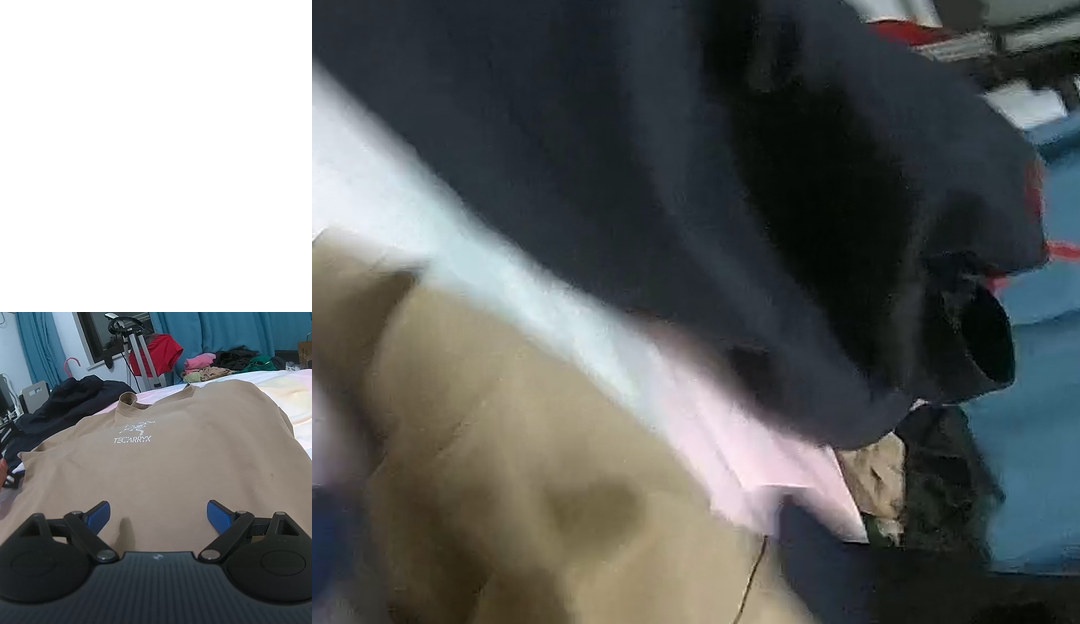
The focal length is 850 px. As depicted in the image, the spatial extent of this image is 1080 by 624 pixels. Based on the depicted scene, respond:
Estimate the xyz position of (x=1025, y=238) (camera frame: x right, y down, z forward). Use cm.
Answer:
(17.1, -3.6, 41.1)

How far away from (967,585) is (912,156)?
275 mm

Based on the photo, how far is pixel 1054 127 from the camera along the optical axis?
1.48 m

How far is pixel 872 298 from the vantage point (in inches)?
15.31

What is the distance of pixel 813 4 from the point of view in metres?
0.30

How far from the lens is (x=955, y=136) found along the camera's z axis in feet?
1.15

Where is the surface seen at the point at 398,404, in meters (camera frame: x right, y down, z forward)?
(-0.050, 0.016, 0.137)

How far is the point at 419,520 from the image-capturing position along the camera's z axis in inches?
5.35

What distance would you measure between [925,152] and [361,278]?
0.871 ft

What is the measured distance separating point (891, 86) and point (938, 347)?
160mm

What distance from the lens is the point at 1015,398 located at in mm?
1631

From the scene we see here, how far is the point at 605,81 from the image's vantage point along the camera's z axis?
24.9 cm

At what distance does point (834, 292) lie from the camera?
1.272 ft

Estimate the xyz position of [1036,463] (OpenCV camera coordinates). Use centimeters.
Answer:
(72.7, 31.6, 166.5)

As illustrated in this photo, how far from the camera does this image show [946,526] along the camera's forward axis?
52.96 inches
